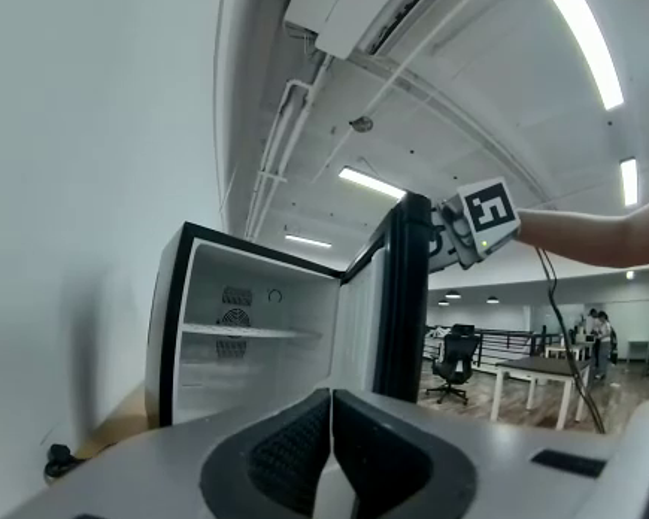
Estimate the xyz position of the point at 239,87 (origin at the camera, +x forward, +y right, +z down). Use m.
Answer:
(1.726, -0.765, -1.564)

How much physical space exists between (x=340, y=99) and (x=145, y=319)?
300.3cm

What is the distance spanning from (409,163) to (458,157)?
0.801 meters

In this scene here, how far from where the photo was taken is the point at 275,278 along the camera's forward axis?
64.4 cm

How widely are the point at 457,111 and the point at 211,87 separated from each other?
2.405m

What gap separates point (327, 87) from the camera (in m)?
2.375

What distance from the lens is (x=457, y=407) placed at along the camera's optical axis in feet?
7.817

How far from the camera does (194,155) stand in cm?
107.6

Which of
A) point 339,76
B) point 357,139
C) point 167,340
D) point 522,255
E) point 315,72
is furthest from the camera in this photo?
point 522,255

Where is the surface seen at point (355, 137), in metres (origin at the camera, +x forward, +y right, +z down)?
(3.177, 0.457, -1.832)

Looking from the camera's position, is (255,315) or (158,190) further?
(158,190)

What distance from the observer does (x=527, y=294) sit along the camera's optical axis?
13.502 ft

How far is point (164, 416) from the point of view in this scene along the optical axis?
0.269 m

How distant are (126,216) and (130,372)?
1.697 feet

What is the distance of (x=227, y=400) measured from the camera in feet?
1.711

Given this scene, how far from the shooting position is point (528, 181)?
2.831m

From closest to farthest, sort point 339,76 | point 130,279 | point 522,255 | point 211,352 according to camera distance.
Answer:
point 211,352 → point 130,279 → point 339,76 → point 522,255

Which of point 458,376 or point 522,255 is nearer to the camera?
point 458,376

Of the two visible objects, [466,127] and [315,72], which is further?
[466,127]

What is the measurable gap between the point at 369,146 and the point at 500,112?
1882mm

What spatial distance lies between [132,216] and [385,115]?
307.0 centimetres

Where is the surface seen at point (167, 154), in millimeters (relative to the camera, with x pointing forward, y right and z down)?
(732, -594, -410)

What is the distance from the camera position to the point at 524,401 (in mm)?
2316
